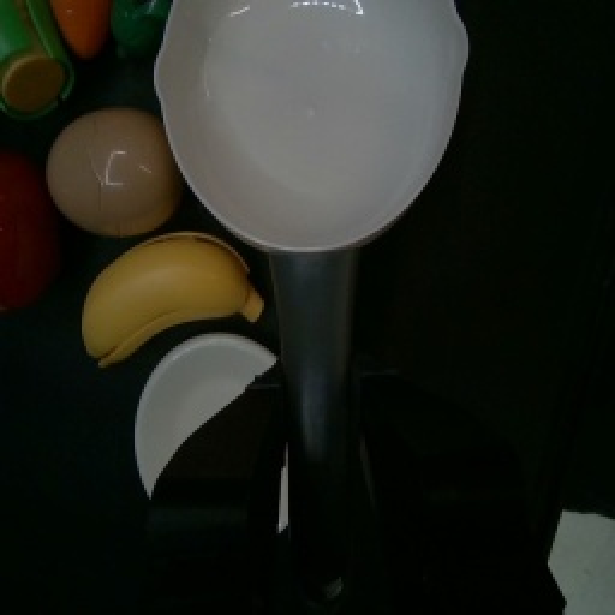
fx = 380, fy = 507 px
What's the depth to the banana at column 171, row 296?
Answer:
7.0 inches.
Depth estimate for the cream disc at column 193, row 412, please.
Answer:
8.0 inches.
In this image, is the surface at column 150, row 383 over 20 inches away from the camera? Return a boolean.
Answer:
False
The pale egg at column 109, row 171 vs the surface at column 27, row 368: is the first one farther from the camera? Return a boolean.
Answer:
False
Give the range difference of the surface at column 455, row 373 relative to the surface at column 522, row 85.
Answer:
1.2 inches.
how far is it the banana at column 171, row 296 to the cream disc at column 193, row 412
Answer:
2.1 inches.
